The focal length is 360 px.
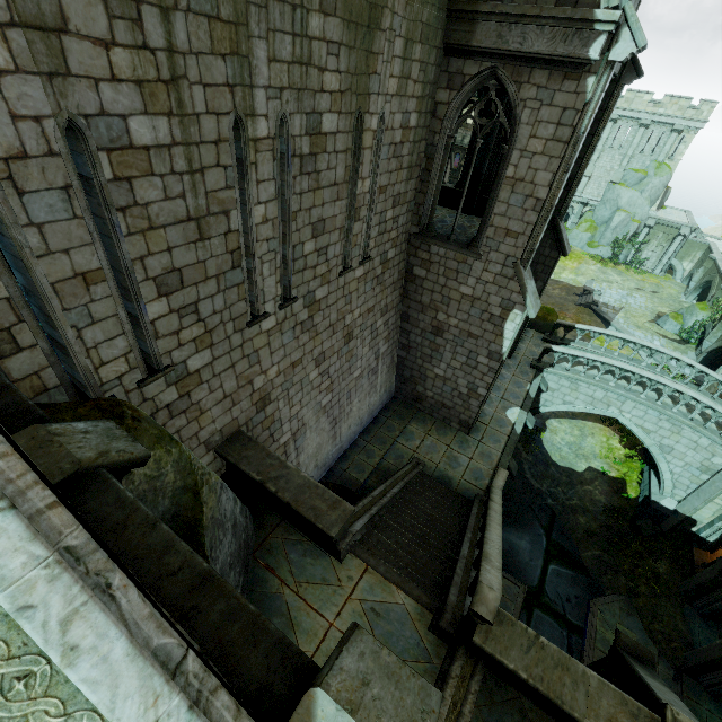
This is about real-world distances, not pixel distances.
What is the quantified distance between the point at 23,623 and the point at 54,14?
4.90 m

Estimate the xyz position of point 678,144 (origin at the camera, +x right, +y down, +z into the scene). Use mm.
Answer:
(36122, -24573, 41062)

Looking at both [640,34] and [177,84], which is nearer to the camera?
[177,84]

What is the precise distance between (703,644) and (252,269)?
23.5 meters

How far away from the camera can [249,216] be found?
246 inches

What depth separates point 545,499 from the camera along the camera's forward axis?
67.8 feet

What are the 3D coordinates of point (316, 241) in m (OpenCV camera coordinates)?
(-1.00, -2.67, 8.11)

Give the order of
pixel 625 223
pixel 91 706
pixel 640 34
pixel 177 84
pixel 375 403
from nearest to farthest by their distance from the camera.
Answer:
pixel 91 706, pixel 177 84, pixel 640 34, pixel 375 403, pixel 625 223

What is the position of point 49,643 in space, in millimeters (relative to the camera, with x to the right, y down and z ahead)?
(-1076, 975, 1245)

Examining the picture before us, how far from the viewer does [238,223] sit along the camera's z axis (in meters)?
6.09

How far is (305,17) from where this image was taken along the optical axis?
549 centimetres

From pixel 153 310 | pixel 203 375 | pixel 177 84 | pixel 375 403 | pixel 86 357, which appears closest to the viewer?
pixel 177 84

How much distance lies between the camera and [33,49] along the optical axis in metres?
3.31

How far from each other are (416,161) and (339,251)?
403cm

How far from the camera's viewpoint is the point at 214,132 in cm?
509

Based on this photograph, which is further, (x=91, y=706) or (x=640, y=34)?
(x=640, y=34)

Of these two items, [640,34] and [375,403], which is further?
[375,403]

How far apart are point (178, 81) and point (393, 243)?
7797 millimetres

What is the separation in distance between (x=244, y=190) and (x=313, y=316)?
371cm

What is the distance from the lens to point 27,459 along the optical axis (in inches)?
64.1

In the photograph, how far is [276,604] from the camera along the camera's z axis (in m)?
6.43

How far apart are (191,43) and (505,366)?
18216 millimetres

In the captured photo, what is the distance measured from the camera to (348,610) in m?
6.48
